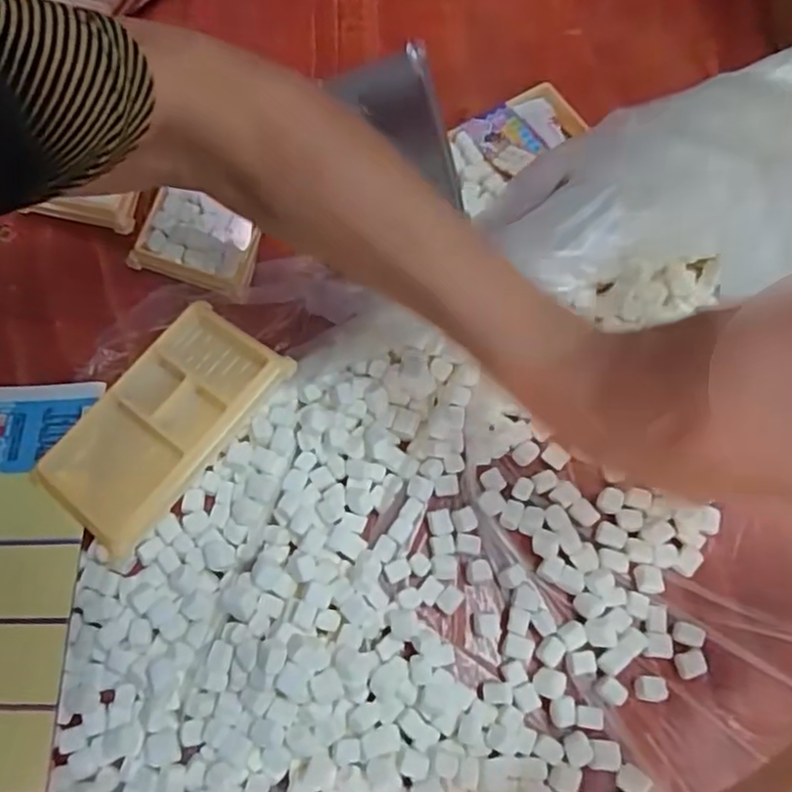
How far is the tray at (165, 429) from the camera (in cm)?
36.8
